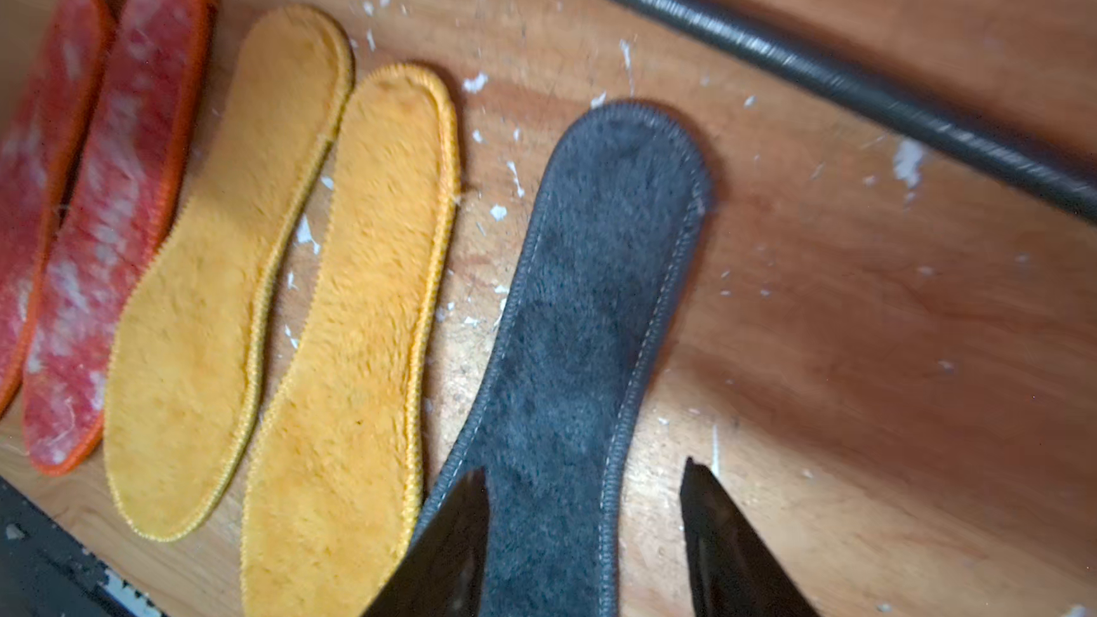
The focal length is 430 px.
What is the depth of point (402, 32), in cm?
18.1
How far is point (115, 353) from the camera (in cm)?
20.3
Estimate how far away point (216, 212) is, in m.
0.195
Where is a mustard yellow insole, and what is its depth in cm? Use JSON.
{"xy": [185, 372], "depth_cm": 19.8}
